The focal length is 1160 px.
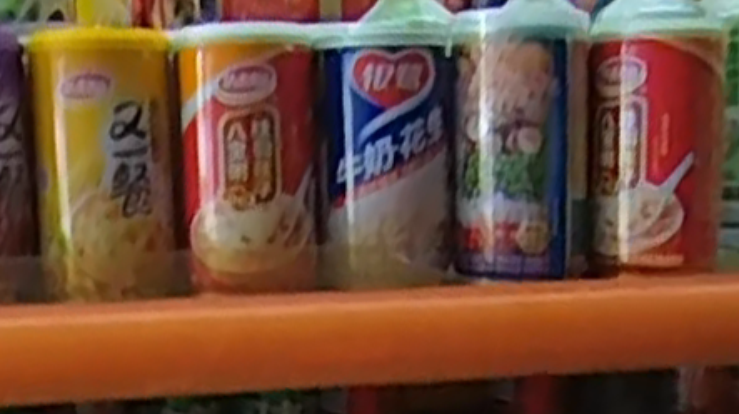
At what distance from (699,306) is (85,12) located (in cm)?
74.1

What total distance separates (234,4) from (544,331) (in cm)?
46.2

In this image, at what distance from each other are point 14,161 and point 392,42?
0.182 meters

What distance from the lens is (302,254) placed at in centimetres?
52.9

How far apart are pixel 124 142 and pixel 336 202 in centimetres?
10.4

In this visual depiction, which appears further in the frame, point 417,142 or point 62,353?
point 417,142

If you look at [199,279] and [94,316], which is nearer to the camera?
[94,316]

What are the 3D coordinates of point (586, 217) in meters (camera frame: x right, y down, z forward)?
(0.106, 0.005, 0.574)

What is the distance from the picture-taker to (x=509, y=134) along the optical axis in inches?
21.73

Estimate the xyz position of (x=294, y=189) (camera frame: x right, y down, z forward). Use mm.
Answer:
(-36, -8, 554)

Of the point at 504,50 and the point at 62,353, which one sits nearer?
the point at 62,353

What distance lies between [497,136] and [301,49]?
10.1cm

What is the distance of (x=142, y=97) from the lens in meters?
0.540

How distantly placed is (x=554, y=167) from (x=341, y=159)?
101mm

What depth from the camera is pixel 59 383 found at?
0.486 m

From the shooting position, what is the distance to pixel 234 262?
53.2cm

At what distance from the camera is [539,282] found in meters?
0.543

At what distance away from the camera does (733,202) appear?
817 mm

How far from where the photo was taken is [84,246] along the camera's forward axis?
0.524 meters

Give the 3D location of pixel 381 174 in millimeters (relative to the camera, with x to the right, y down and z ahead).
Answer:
(5, -15, 548)

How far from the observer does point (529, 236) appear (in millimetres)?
547
